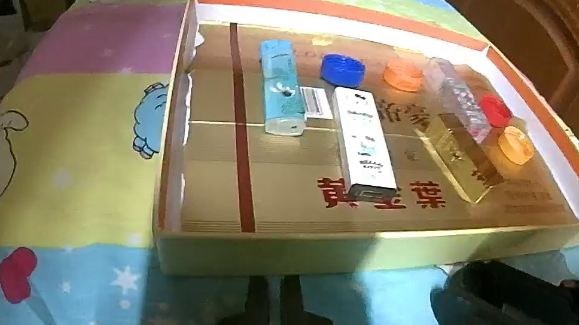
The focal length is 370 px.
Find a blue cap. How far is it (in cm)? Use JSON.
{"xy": [341, 71], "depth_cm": 22.8}
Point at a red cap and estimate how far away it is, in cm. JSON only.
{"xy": [494, 109], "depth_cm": 25.5}
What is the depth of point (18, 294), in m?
0.117
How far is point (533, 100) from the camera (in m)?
0.264
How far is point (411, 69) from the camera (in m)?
0.256
